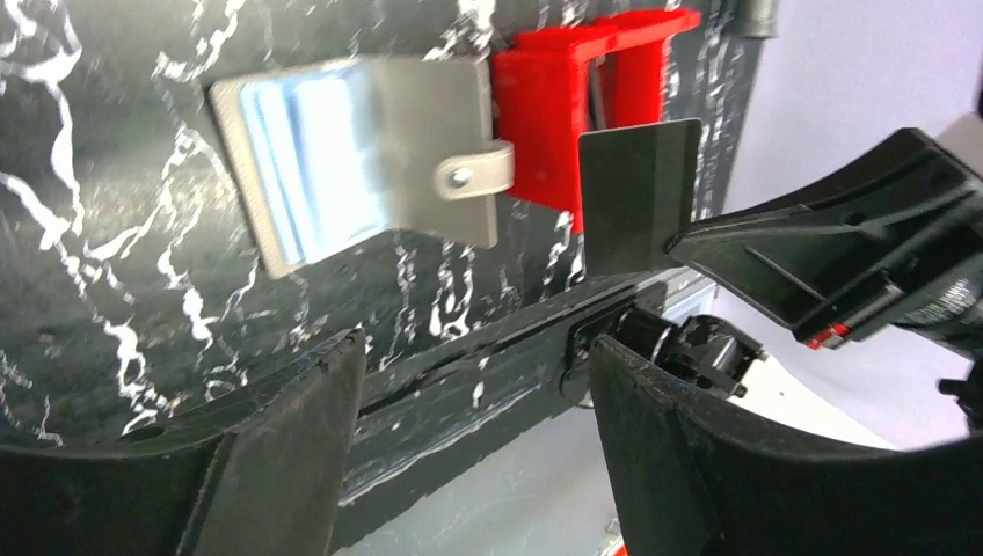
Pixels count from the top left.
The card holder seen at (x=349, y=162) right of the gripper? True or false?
false
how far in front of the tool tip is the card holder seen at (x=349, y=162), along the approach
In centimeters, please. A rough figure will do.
14 cm along the approach axis.
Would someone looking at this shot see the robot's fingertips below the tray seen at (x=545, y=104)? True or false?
True.
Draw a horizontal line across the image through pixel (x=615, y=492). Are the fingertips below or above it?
The fingertips appear above pixel (x=615, y=492) in the image.
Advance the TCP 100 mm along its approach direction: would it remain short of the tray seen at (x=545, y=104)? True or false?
true
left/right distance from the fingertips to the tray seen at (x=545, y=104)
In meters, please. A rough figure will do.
It comes to 0.04 m to the right.
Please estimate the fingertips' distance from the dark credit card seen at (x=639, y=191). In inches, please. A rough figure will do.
5 in.
